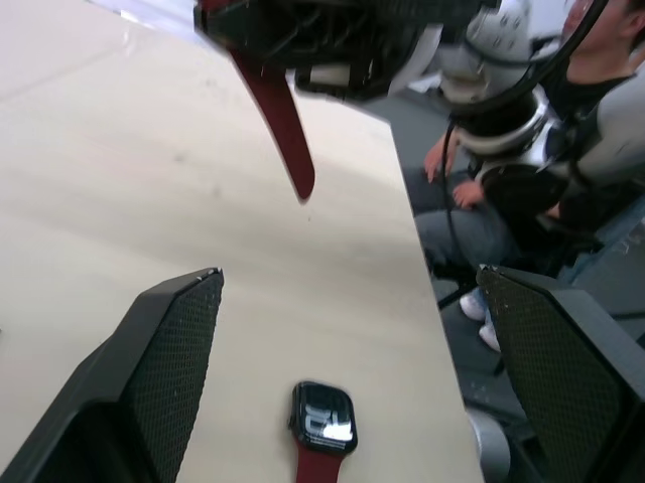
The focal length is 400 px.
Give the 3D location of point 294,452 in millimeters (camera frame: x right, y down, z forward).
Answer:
(-14, 110, 205)

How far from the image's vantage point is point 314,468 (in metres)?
0.20

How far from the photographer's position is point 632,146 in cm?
29.7

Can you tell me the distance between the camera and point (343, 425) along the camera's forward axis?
21.7cm

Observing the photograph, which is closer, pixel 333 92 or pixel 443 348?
pixel 333 92

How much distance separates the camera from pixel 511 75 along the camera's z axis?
11.15 inches

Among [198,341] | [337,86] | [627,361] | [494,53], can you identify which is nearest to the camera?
[627,361]

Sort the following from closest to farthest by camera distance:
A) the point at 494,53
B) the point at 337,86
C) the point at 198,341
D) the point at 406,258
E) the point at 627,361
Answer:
the point at 627,361 < the point at 198,341 < the point at 337,86 < the point at 494,53 < the point at 406,258

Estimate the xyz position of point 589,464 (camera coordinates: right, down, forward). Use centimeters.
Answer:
(4.4, 3.6, 6.4)

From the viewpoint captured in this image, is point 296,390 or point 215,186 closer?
point 296,390

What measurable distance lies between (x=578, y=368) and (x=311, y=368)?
0.663ft

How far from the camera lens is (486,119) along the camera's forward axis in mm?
338

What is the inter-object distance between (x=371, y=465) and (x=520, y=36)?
11.52 inches

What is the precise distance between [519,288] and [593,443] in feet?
0.10

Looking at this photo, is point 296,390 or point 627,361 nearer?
point 627,361

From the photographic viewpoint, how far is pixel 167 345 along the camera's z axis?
70 mm

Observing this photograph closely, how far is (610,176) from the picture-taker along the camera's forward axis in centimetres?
32.7

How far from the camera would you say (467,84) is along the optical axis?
11.87 inches

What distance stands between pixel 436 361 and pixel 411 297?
0.07 metres

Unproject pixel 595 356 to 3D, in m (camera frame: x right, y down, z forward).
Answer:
(0.044, 0.019, 0.063)

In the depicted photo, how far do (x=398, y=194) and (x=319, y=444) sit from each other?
379mm

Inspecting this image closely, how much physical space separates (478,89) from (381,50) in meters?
0.16

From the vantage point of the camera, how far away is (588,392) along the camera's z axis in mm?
64
